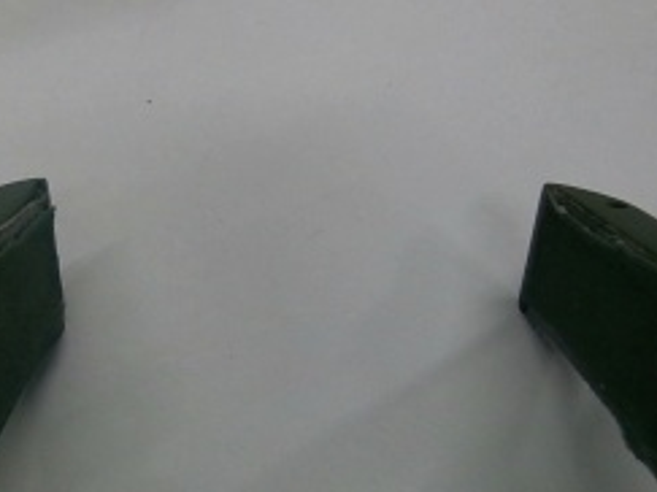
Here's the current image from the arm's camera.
> depth from camera for pixel (509, 247)
[cm] Number only.
11.7
> Please tell me the depth of pixel (536, 352) as seen from the camera. [cm] Number only.
10.6
> Find which of pixel (50, 317) and pixel (250, 206) lies farther from the camera.
pixel (250, 206)
> Is pixel (177, 271) more in the foreground than pixel (271, 131)?
Yes.
> Find the distance between pixel (79, 220) and the camera. [cm] Number only.
10.8
